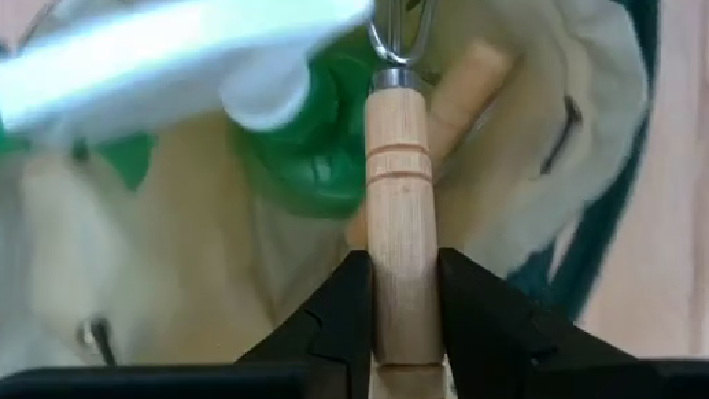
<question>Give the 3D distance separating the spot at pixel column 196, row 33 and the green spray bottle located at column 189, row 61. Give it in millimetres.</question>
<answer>6mm.</answer>
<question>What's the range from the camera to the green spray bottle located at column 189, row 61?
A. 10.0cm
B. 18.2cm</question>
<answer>A</answer>
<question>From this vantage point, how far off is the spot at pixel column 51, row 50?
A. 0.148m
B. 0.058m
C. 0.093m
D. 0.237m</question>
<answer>C</answer>
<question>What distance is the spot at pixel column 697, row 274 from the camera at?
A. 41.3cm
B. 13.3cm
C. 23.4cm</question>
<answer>C</answer>
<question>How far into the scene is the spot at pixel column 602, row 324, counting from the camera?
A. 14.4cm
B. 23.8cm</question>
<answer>B</answer>
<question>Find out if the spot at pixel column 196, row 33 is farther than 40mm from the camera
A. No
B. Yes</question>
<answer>B</answer>
